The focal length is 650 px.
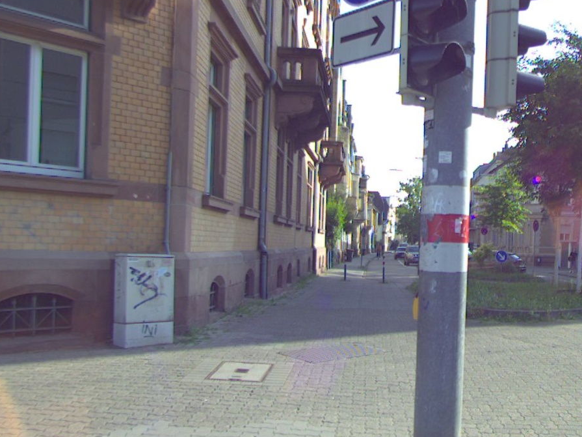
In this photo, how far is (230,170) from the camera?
11416 millimetres

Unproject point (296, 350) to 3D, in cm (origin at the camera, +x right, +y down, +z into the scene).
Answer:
(7, 148, 762)

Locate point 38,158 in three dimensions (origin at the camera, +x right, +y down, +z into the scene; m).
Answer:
(-2.81, -0.64, 7.95)

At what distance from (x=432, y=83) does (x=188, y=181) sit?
19.2 feet

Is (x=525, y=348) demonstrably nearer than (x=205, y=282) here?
Yes

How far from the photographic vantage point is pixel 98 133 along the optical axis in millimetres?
8127

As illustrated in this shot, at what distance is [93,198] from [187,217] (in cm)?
124

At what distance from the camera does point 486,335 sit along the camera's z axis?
895 centimetres

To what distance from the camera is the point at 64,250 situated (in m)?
7.85

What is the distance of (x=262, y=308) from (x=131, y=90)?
4.89 meters

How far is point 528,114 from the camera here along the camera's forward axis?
17125 millimetres

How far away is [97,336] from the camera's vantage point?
797 centimetres

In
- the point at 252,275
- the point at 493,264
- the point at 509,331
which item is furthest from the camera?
the point at 493,264

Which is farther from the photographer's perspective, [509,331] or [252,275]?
[252,275]

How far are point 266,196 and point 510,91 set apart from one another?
35.9 ft

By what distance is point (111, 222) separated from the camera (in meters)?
8.21

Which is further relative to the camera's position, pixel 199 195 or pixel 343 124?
pixel 343 124

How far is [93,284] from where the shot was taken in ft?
26.2

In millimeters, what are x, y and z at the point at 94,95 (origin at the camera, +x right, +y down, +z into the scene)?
(-2253, -1380, 8161)

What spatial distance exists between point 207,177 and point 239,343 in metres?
2.73

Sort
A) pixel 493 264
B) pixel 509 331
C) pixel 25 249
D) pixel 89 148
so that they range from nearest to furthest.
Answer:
pixel 25 249
pixel 89 148
pixel 509 331
pixel 493 264

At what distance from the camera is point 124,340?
25.4 ft

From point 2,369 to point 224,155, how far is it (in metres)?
5.29
